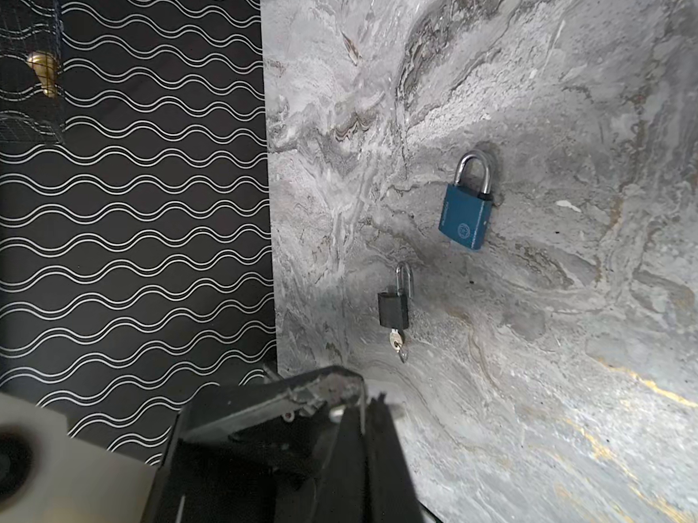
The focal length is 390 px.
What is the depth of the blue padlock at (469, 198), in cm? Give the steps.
Real size ≈ 3.4 cm
Opposite edges: (446, 193), (492, 204)
Size in pixels = √((492 − 446)² + (204 − 193)²) = 47 px
Distance = focal length × real size ÷ size in pixels = 390 × 3.4 ÷ 47 = 28.2 cm
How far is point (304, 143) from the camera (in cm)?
53.2
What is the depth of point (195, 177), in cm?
65.9
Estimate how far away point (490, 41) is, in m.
0.264
